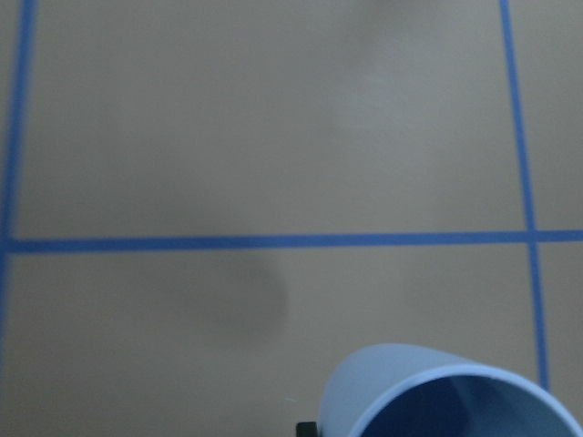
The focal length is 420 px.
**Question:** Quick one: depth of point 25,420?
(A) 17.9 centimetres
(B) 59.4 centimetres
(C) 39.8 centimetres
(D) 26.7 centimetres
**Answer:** D

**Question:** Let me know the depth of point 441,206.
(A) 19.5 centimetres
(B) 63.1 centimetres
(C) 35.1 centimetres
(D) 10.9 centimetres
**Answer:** C

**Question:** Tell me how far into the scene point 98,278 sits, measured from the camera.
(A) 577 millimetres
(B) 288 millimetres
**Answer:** B

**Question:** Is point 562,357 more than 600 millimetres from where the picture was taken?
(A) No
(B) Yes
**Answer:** A

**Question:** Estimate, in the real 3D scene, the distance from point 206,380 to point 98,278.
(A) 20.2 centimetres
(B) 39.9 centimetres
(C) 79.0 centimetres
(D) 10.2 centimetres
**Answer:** D

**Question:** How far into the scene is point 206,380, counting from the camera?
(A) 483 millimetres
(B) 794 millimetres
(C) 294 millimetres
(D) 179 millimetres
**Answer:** C

